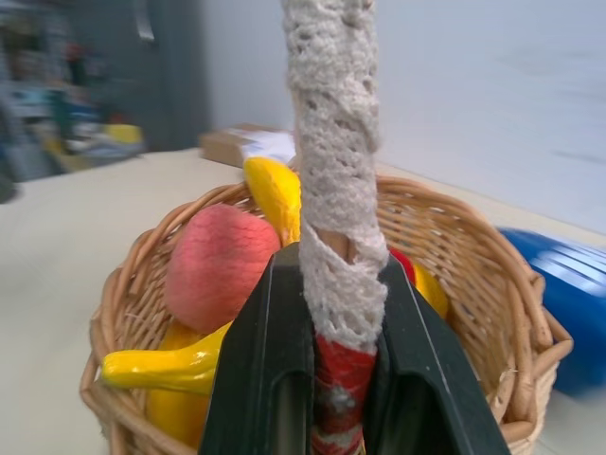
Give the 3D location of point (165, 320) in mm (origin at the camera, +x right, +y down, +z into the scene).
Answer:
(-74, 53, 208)

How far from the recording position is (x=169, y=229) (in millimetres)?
218

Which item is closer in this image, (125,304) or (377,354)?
(377,354)

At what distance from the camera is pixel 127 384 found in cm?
11.9

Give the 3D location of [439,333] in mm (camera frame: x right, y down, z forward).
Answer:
(23, 18, 62)

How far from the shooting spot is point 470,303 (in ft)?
0.650

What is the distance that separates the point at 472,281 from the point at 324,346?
17.4cm

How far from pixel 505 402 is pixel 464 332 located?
0.267ft

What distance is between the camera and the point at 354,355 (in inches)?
2.34

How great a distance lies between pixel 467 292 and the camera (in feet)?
0.675

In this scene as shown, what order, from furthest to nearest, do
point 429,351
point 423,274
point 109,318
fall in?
point 423,274
point 109,318
point 429,351

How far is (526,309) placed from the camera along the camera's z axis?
0.166 metres

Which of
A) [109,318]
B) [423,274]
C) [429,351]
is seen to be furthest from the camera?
[423,274]

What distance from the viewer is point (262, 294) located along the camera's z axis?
6.7 cm

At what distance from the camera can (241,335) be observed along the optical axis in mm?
60

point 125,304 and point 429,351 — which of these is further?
point 125,304

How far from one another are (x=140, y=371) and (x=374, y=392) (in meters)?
0.087

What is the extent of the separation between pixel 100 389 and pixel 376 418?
0.368 feet

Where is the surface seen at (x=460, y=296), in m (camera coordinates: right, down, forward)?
(0.095, 0.040, 0.217)

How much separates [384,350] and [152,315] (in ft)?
0.573

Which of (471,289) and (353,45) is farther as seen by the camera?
(471,289)

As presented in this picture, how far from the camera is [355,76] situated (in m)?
0.058
